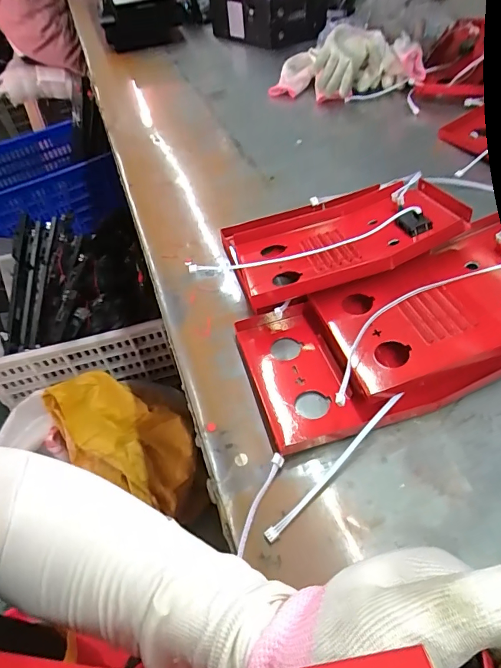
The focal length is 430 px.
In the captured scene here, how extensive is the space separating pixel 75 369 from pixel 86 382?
0.376ft

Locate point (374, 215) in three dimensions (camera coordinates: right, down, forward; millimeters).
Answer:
(155, -148, 538)

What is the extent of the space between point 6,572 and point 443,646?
22.1 cm

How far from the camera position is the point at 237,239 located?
1.813 feet

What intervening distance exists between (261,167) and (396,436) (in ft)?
1.547

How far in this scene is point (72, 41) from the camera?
6.087ft

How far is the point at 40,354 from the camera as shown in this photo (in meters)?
1.081

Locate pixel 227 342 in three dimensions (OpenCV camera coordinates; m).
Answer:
(-0.025, 0.009, 0.455)

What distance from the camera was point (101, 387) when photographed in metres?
1.068

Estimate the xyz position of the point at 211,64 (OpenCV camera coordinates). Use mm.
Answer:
(-95, -662, 1060)

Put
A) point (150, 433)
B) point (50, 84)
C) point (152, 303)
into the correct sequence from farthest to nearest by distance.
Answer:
point (50, 84) > point (152, 303) > point (150, 433)

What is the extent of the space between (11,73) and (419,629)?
2801 millimetres

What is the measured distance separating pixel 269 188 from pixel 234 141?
6.62 inches

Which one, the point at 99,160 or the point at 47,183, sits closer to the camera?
the point at 99,160

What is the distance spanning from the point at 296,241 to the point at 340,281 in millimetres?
138

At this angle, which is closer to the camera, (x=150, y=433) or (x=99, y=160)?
(x=150, y=433)

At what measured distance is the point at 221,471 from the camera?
14.15 inches

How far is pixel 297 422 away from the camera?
1.227 ft

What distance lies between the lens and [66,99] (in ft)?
7.007

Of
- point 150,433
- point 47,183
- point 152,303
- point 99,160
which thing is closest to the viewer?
point 150,433

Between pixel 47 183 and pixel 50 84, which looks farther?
pixel 50 84

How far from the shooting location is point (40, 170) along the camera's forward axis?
2063 mm

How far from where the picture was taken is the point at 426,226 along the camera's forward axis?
452 mm
